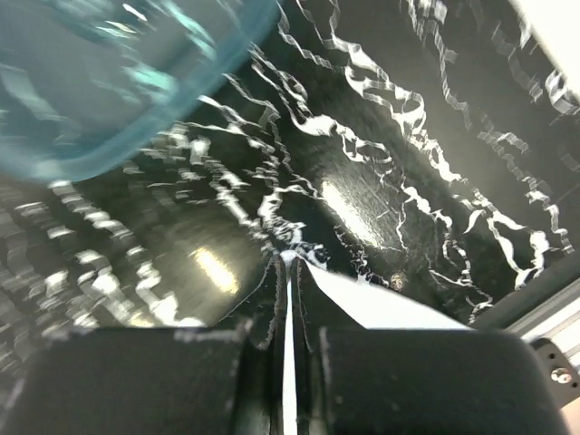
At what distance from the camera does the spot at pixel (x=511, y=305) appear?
Estimated at 32.7 cm.

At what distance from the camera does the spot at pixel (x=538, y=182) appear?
Estimated at 30.1 cm.

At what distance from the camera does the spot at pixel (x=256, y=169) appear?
Estimated at 30.5 cm.

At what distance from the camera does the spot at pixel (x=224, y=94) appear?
Estimated at 29.3 cm.

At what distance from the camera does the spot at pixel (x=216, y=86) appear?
Estimated at 29.2 cm.

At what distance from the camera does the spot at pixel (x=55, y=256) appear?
Estimated at 32.7 cm.

